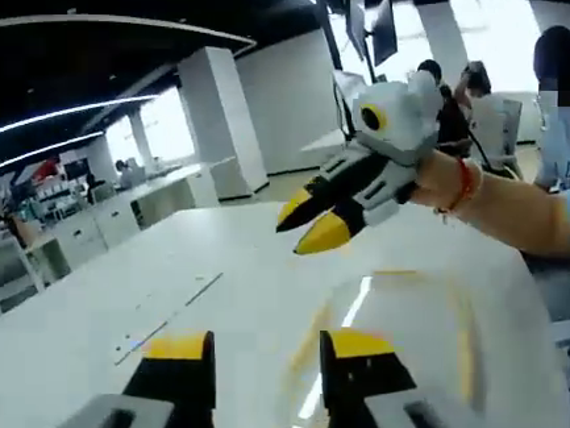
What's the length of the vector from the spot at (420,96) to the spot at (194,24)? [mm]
4174 millimeters.
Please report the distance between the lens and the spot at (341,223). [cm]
24.3 centimeters.
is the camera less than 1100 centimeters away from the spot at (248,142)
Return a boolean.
True
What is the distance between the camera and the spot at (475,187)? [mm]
240 millimeters.
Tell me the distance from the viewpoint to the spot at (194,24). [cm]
316.3 centimeters.
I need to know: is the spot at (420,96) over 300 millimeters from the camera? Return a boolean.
False
